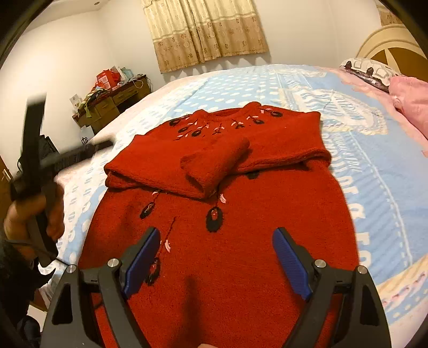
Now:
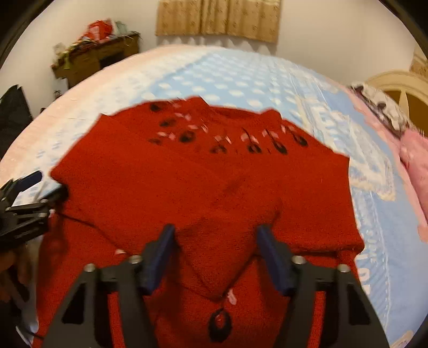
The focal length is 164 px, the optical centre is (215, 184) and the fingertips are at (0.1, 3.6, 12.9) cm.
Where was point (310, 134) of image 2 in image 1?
[287, 108]
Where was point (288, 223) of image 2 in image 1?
[259, 153]
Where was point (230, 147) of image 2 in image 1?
[223, 130]
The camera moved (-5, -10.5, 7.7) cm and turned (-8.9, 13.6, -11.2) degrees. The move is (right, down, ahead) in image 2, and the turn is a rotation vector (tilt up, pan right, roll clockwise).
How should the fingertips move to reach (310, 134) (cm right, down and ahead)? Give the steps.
In image 1: (287, 108)
Lens distortion: large, but it has little effect on this depth
With the camera's turn undone = (287, 108) rotated by (8.9, -13.6, 11.2) degrees = (263, 95)
Disparity in x = 263 - 310 = -47 px
Pixels from centre = 263 - 215 = 48 px
Depth = (focal length × move right - pixels from centre × move ahead) / disparity = (164 × (-5) - 48 × 7.7) / (-47) = (-820 - 369.6) / (-47) = -1189.6 / (-47) = 25.3 cm
Right of the camera ≈ 17.3 cm
Down from the camera ≈ -9.2 cm
From the fingertips = (right, down, depth) - fingertips = (17.3, -9.2, 25.3) - (0.1, 3.6, 12.9) = (17.2, -12.8, 12.4) cm
Between the fingers? no
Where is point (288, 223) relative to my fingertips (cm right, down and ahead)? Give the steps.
In image 1: (259, 153)
Lens distortion: small
With the camera's turn undone = (259, 153) rotated by (8.9, -13.6, 11.2) degrees = (228, 133)
Disparity in y = 133 - 223 = -90 px
Pixels from centre = 133 - 184 = -51 px
Depth = (focal length × move down - pixels from centre × move ahead) / disparity = (164 × (-10.5) - (-51) × 7.7) / (-90) = (-1722 - (-392.7)) / (-90) = -1329.3 / (-90) = 14.8 cm
Right of the camera ≈ 7.2 cm
Down from the camera ≈ 3.8 cm
From the fingertips = (right, down, depth) - fingertips = (7.2, 3.8, 14.8) - (0.1, 3.6, 12.9) = (7.1, 0.2, 1.9) cm
Between the fingers? no
